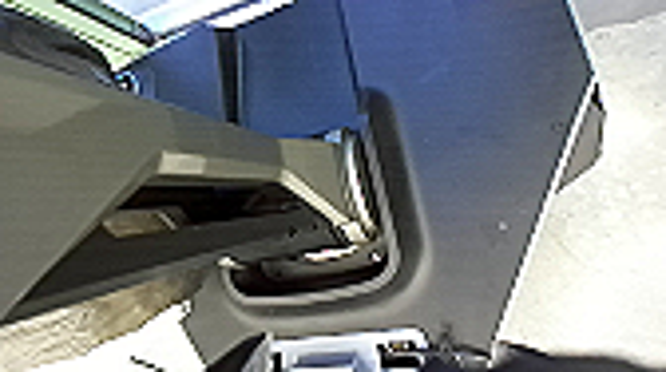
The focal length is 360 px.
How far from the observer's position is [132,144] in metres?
0.136

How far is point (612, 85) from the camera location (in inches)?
22.56

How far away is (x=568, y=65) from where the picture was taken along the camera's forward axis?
0.341 m

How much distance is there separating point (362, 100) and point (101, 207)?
314 millimetres

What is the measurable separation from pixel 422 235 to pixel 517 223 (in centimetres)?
8.9

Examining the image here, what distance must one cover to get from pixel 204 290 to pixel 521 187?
1.253 ft

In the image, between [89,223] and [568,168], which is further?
[568,168]

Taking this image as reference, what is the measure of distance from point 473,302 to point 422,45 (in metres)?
0.270

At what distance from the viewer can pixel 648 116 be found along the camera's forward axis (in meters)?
0.564

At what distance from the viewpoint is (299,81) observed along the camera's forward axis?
0.466m

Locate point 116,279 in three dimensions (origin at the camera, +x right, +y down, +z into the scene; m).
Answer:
(-0.084, 0.036, 0.139)

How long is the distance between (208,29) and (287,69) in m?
0.145

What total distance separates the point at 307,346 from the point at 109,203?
32.1 cm

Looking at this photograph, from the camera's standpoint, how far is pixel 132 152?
136 millimetres

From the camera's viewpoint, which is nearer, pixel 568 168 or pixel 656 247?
pixel 568 168

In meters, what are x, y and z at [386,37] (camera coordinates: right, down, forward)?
(0.060, -0.165, 0.398)

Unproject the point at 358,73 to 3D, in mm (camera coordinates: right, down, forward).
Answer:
(30, -127, 403)

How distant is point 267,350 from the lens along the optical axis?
0.118 meters

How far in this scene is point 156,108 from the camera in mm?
147

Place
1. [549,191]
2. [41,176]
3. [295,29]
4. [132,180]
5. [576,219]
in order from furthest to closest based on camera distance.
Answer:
[576,219] > [295,29] > [549,191] > [132,180] > [41,176]

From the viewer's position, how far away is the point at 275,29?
19.10 inches

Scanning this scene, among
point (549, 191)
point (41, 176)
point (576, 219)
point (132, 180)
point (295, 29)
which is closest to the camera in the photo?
point (41, 176)
